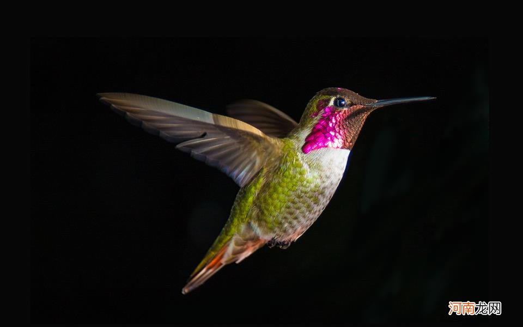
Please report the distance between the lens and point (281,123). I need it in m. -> The depth is 0.230 metres.
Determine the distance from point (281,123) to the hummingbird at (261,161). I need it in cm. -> ~2.9 centimetres
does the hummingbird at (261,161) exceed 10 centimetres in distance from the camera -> Yep
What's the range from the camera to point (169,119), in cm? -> 18.6 centimetres, roughly.
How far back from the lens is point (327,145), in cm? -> Approximately 20.3 centimetres.
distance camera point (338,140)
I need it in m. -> 0.204 metres or so.
